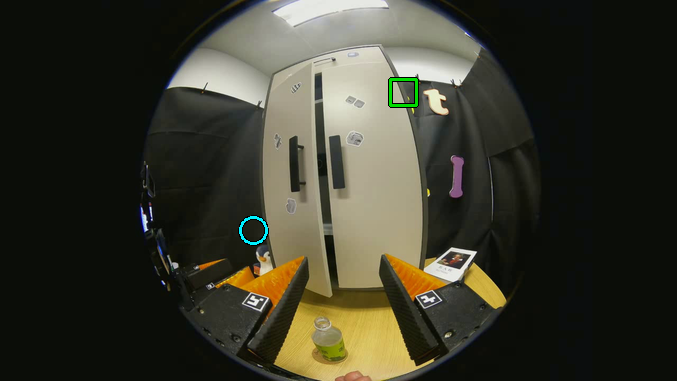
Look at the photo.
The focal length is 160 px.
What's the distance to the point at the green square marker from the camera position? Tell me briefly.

12.9 in or so.

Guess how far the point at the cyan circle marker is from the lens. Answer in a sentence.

The depth is 31.1 in.

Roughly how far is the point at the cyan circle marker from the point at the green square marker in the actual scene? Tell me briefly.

38.9 in

